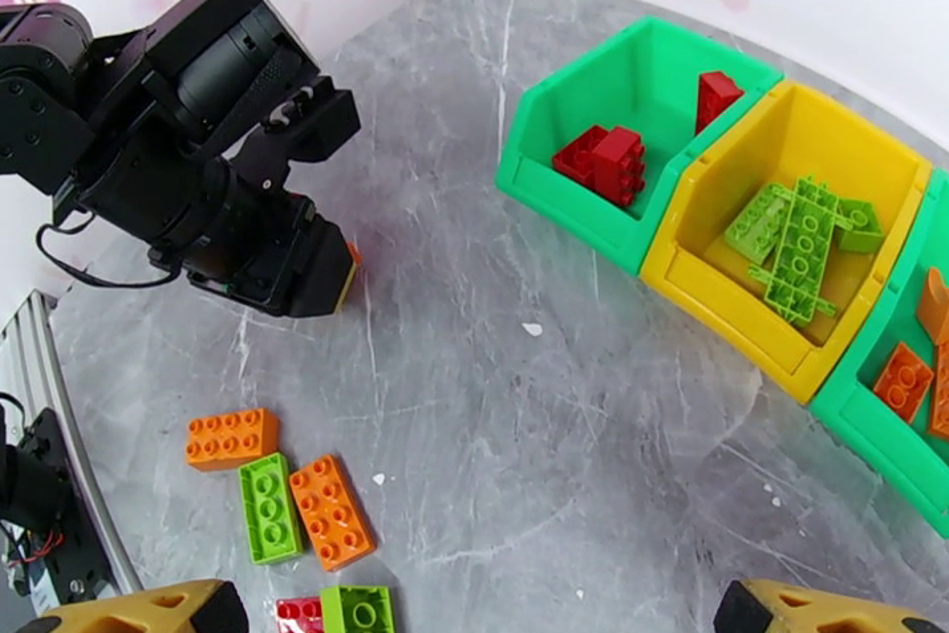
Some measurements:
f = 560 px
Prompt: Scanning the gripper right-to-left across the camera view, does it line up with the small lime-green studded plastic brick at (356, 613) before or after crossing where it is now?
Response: after

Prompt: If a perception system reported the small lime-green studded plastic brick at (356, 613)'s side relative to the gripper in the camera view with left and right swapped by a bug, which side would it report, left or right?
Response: right

